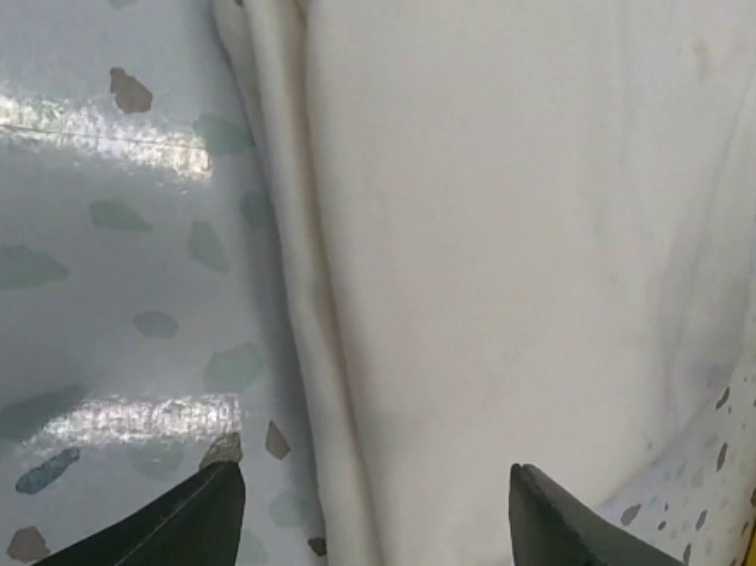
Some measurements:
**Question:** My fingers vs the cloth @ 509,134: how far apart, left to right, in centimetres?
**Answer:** About 4.0 cm right.

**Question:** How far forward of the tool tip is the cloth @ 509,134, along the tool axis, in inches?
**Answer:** Around 4.6 in forward.

